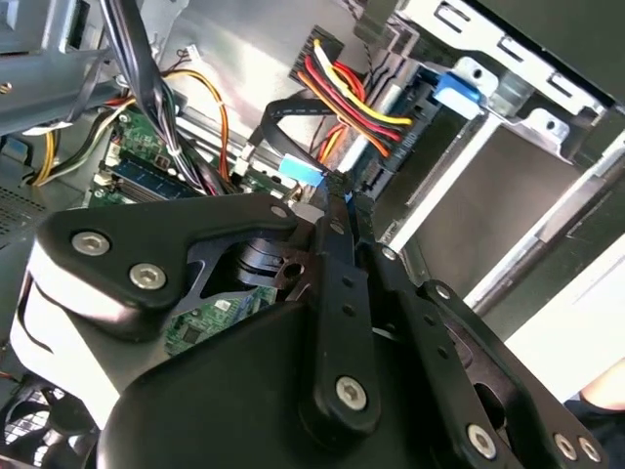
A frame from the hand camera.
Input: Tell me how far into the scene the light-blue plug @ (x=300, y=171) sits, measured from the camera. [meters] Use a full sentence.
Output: The distance between the lens and the light-blue plug @ (x=300, y=171) is 0.166 m.
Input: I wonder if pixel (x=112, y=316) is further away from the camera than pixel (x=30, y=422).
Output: Nope.
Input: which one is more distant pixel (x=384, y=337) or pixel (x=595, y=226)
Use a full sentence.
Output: Between pixel (x=384, y=337) and pixel (x=595, y=226), the greater distance from the camera belongs to pixel (x=595, y=226).
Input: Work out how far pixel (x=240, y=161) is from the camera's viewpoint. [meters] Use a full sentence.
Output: Pixel (x=240, y=161) appears at a camera distance of 0.258 m.
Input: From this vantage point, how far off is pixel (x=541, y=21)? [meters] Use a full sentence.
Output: Measured from the camera, pixel (x=541, y=21) is 0.118 m away.
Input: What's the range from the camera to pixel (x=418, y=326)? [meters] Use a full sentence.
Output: From the viewpoint of this photo, pixel (x=418, y=326) is 0.087 m away.
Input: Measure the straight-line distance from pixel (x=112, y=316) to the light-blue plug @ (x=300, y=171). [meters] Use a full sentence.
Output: In the real scene, pixel (x=112, y=316) and the light-blue plug @ (x=300, y=171) are separated by 0.112 m, point to point.
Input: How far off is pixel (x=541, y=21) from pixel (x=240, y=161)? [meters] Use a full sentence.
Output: Measured point to point, pixel (x=240, y=161) and pixel (x=541, y=21) are 0.184 m apart.
